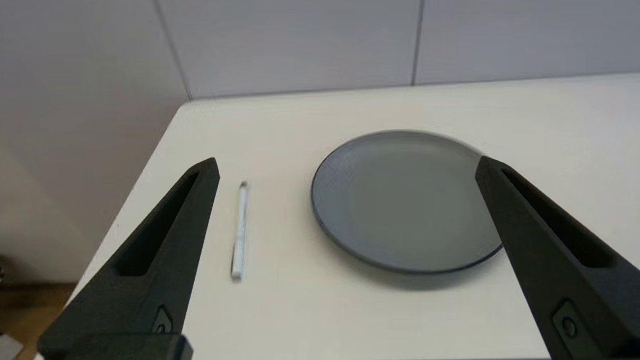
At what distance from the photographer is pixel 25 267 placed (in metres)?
1.151

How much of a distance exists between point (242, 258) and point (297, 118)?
0.903ft

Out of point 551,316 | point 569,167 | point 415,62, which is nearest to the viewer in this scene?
point 551,316

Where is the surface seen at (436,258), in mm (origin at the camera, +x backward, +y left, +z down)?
(-332, -114, 77)

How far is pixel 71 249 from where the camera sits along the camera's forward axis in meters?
1.034

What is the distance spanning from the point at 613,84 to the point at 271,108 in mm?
584

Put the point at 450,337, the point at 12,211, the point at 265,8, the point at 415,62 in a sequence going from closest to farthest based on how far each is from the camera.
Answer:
the point at 450,337
the point at 265,8
the point at 415,62
the point at 12,211

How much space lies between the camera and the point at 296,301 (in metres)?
0.323

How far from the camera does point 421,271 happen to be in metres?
0.309

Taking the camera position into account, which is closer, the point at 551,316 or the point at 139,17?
the point at 551,316

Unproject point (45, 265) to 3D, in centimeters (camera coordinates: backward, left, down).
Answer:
(-111.9, 89.4, 27.8)

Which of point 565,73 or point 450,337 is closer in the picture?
point 450,337

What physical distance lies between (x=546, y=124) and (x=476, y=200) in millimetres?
223

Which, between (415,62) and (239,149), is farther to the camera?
(415,62)

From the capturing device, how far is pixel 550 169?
42.7 centimetres

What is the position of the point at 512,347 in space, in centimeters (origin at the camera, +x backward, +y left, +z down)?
(-27.5, -15.8, 13.8)

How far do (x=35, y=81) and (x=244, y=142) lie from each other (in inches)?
16.48

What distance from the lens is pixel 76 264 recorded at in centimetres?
109.9

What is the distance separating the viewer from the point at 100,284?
71 mm

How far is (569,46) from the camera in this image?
0.563 metres

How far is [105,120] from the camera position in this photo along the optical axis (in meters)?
0.667

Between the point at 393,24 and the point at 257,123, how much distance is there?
26.8 centimetres

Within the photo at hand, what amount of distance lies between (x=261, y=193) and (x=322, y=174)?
83 mm
